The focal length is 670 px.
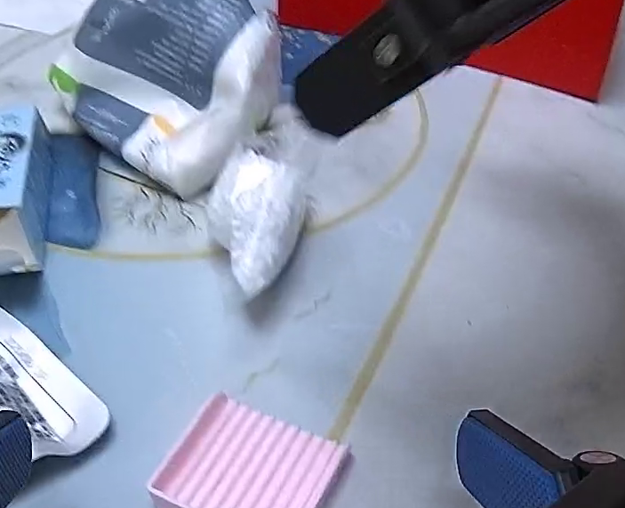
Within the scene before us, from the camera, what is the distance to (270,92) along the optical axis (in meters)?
0.277

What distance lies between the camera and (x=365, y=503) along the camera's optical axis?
176 millimetres

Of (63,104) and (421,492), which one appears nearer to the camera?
(421,492)

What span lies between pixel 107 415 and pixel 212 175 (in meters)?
0.117

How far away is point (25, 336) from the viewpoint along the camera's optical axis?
19.7 cm

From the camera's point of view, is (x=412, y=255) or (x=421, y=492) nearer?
(x=421, y=492)

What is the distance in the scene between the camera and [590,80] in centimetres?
35.1

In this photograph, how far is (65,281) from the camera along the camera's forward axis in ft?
0.759

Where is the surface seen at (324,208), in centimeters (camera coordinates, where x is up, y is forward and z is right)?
(1.8, 27.0, 0.5)

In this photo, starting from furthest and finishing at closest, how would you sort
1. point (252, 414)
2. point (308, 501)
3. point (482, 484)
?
point (252, 414)
point (308, 501)
point (482, 484)

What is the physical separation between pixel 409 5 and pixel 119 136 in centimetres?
20.2

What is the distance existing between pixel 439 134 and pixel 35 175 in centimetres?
18.8

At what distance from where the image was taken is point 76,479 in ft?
0.568

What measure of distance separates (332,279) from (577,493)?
15.9cm

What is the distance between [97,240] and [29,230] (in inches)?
1.18

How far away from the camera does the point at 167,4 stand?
0.265 m

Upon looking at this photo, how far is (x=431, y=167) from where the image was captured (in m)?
0.297

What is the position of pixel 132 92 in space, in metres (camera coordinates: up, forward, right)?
(0.074, 0.288, -0.081)

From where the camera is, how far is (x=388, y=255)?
0.824 feet

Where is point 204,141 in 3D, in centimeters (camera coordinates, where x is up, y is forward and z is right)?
(4.5, 26.1, -4.3)

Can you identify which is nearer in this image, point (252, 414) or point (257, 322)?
point (252, 414)

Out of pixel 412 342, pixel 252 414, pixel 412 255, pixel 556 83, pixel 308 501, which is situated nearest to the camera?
pixel 308 501

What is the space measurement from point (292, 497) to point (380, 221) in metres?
0.127
